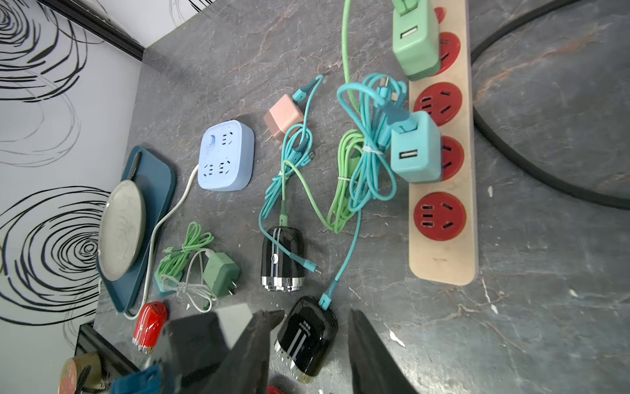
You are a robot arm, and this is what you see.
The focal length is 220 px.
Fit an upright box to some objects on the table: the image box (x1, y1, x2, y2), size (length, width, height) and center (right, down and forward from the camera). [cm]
1. pink usb charger: [264, 78, 317, 142]; [8.2, 4.2, 2.6]; [-2.5, -10.8, 29.5] cm

